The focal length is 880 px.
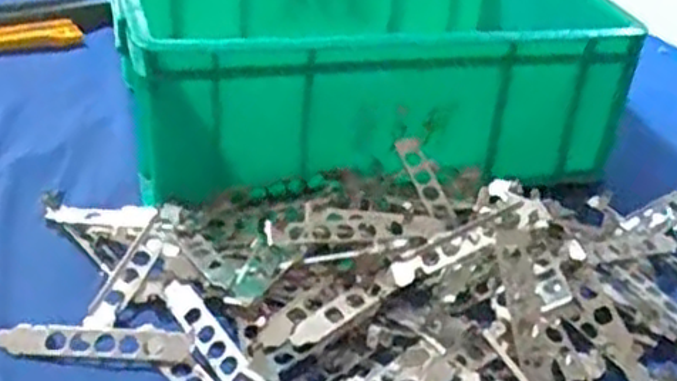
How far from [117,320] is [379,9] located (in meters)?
0.48

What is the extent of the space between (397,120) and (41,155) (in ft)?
0.99

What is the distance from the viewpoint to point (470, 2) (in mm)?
949

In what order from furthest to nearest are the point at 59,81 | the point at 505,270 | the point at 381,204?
the point at 59,81 → the point at 381,204 → the point at 505,270

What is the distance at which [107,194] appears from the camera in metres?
0.74

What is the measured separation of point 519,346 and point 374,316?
0.09m

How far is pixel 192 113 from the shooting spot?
638 millimetres

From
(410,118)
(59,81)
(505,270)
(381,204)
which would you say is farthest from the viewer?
(59,81)

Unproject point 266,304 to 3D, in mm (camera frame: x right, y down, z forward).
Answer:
(-47, 75, 580)

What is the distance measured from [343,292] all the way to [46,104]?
39.7 cm

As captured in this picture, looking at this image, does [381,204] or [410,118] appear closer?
[381,204]

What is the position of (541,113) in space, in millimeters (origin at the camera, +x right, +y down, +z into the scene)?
(166, -64, 716)

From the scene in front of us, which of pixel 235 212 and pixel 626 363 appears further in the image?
pixel 235 212

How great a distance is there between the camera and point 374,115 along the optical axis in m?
0.69

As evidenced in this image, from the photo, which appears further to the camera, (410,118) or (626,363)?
(410,118)

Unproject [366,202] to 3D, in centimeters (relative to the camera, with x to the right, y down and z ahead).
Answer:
(2.0, 0.9, 62.7)

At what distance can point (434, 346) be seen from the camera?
553 millimetres

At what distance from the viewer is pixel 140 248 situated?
2.039 ft

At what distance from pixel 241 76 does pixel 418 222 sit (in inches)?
6.49

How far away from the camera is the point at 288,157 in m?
0.68

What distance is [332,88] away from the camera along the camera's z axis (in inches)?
25.99

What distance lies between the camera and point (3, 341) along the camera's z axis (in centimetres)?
55.1

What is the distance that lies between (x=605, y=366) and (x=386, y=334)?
141mm
